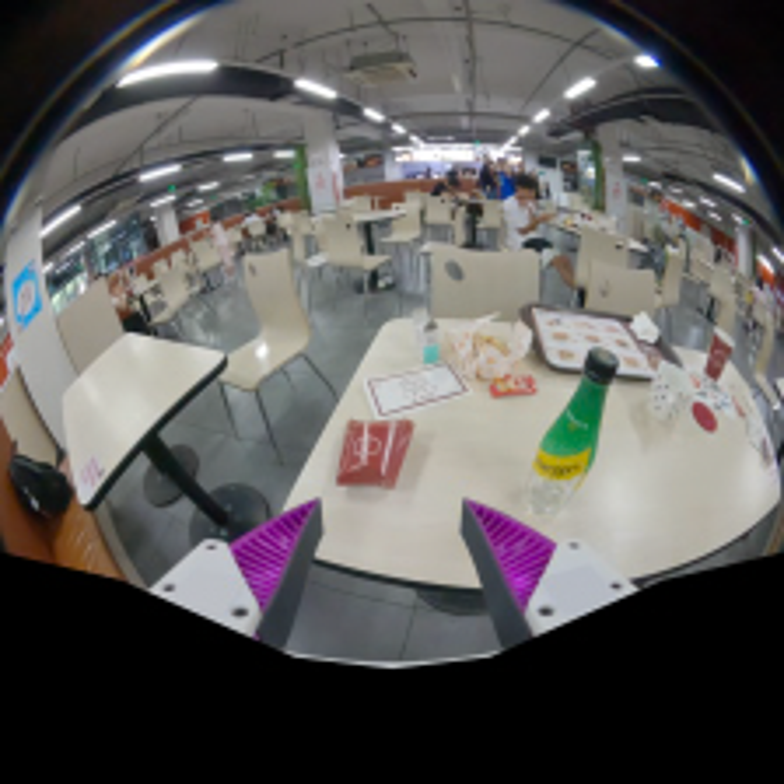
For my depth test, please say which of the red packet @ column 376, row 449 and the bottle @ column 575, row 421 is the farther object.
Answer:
The farther one is the red packet.
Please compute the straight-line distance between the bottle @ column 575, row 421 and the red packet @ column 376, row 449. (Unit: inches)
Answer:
Just about 9.4 inches.
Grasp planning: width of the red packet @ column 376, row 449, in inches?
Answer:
About 3.4 inches across.
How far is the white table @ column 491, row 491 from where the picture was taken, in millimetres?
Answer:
350 millimetres or so.
